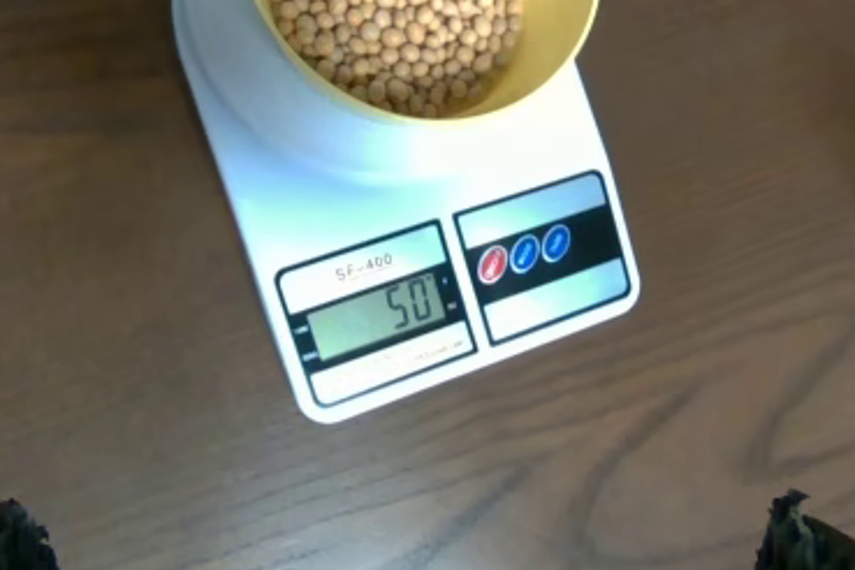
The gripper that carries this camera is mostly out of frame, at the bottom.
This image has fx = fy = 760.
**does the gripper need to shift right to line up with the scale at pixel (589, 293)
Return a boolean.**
True

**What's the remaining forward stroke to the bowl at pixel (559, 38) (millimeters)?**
I'd say 201 mm.

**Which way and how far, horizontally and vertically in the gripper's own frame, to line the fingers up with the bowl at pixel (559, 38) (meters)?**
Shift 0.052 m to the right and 0.037 m up.

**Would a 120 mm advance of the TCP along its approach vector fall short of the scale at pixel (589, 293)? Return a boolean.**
True

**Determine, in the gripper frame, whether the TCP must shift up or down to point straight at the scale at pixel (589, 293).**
The gripper should go down.

